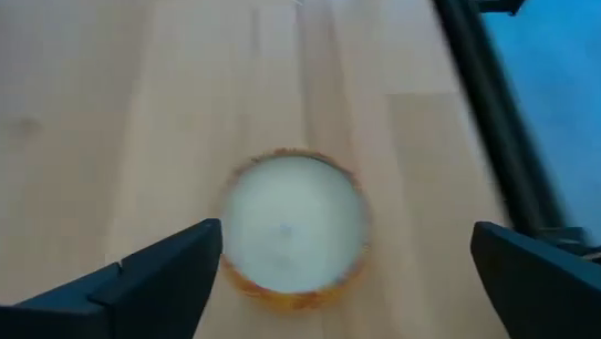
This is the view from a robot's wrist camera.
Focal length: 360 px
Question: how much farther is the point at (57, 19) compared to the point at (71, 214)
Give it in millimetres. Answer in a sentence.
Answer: The extra depth of the point at (57, 19) over the point at (71, 214) is 61 millimetres.

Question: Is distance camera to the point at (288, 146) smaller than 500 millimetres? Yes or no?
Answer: Yes.

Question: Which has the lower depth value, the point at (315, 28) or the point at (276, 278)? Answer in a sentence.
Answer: Depth-wise, of the point at (315, 28) and the point at (276, 278), the nearer is the point at (276, 278).

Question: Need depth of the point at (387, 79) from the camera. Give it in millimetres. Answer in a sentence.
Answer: The photo places the point at (387, 79) at a depth of 217 millimetres.

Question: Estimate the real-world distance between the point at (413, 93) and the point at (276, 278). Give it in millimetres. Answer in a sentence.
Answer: Taking depth into account, the point at (413, 93) and the point at (276, 278) are 143 millimetres apart.

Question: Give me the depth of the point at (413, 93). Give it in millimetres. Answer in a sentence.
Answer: By my estimate, the point at (413, 93) is 213 millimetres from the camera.

